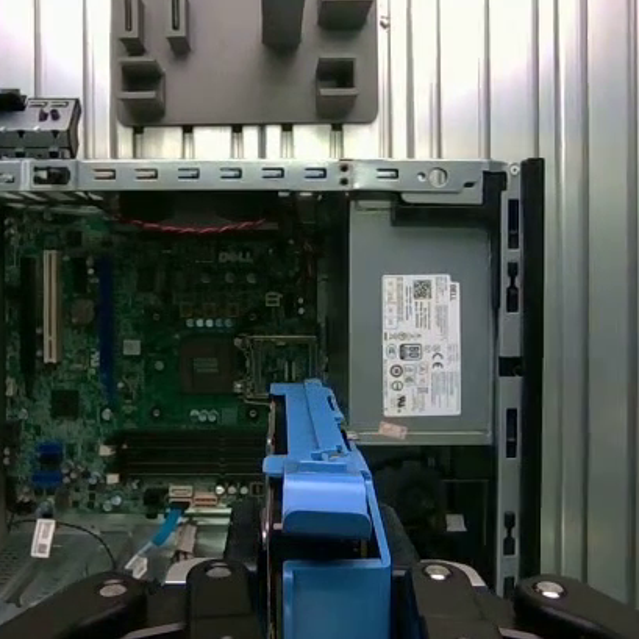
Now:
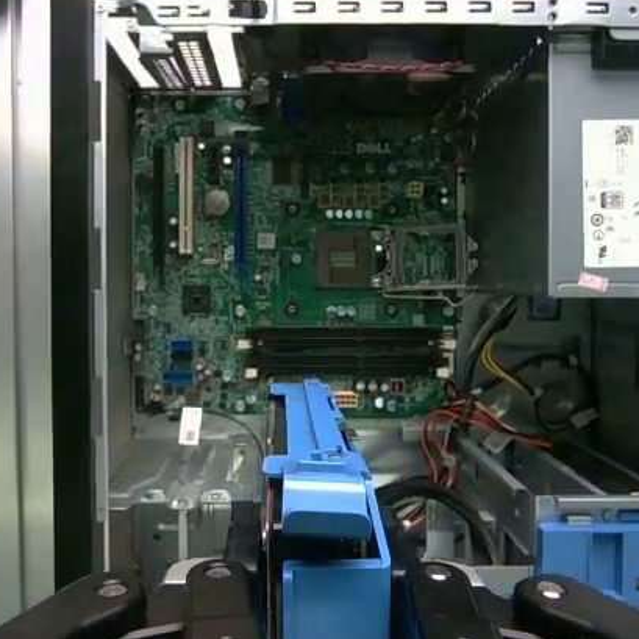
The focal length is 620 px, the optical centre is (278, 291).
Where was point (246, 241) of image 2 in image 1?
[111, 348]
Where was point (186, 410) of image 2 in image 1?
[42, 521]
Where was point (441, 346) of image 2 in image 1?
hidden
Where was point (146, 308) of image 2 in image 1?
[16, 412]
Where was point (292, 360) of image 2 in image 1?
[156, 462]
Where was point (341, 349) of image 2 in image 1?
[203, 452]
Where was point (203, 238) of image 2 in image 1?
[71, 344]
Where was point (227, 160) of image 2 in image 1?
[91, 271]
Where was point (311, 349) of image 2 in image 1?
[175, 452]
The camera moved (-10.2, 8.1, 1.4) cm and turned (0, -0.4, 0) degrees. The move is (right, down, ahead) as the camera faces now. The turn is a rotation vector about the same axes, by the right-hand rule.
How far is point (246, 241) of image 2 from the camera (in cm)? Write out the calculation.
Match in image 1: (111, 348)
Lens distortion: small
Corrected for the turn = (111, 348) rotated by (0, 0.4, 0) degrees = (116, 348)
Shift in x = 116 - 246 = -130 px
Pixels from centre = 116 - 278 = -162 px
Depth = (focal length · move right - pixels from centre · move ahead) / shift = (620 · (-10.2) - (-162) · 1.4) / (-130) = (-6324 - (-226.8)) / (-130) = -6097.2 / (-130) = 46.9 cm
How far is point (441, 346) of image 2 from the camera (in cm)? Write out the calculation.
Match in image 1: hidden, so can't triangulate
Depth by eye ≈ 45.2 cm
